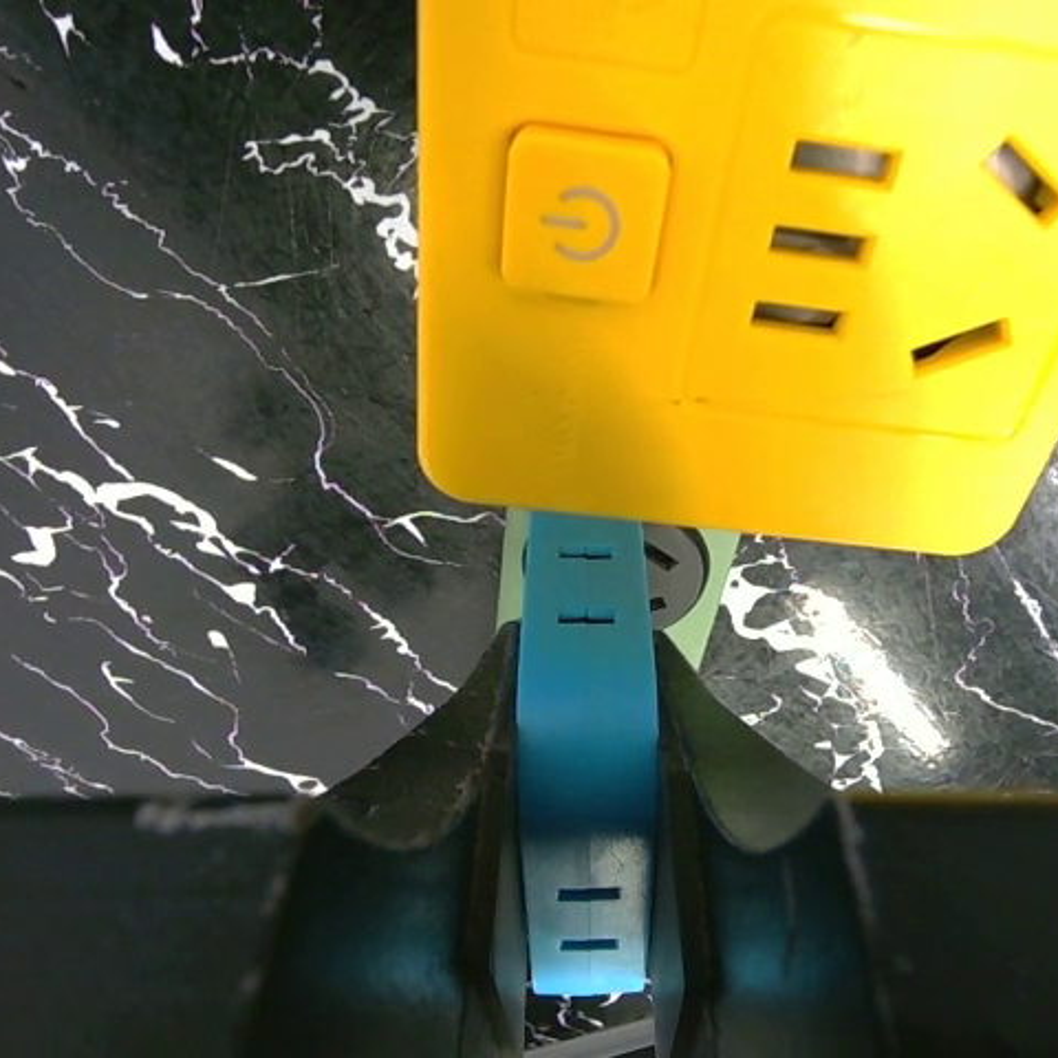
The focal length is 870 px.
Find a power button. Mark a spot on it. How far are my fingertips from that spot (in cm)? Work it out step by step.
Where the fingertips would meet: at (589, 651), depth ≈ 14.9 cm
Power button: at (587, 192), depth ≈ 6.3 cm
Ahead = object depth − fingertip depth = 6.3 − 14.9 = -8.6 cm
Right of the fingertips ≈ 0.1 cm
Down from the fingertips ≈ -4.5 cm
Straight-line distance = √(ahead² + right² + down²) = √((-8.6)² + 0.1² + (-4.5)²) = 9.7 cm
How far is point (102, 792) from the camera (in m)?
0.279
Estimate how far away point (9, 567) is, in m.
0.218
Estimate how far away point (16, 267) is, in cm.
16.7
